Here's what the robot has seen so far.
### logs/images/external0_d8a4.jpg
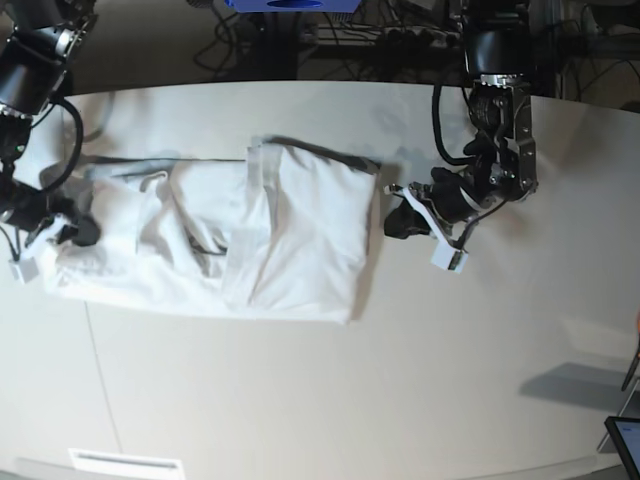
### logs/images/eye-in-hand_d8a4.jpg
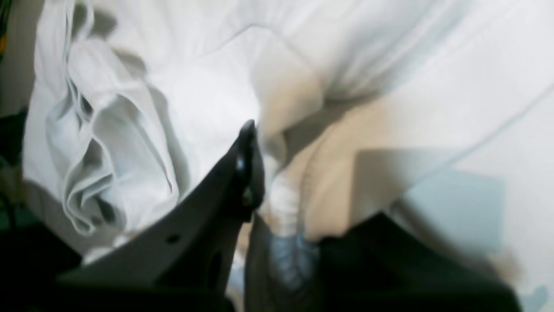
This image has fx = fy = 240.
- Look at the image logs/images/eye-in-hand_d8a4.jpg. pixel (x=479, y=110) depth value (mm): 93
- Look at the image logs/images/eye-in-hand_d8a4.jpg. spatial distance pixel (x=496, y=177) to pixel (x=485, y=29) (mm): 60
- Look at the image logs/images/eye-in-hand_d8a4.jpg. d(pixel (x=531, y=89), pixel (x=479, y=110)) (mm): 17
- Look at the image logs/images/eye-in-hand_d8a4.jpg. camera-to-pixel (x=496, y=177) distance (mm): 101
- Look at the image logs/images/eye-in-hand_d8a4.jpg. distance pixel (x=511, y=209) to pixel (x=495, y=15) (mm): 79
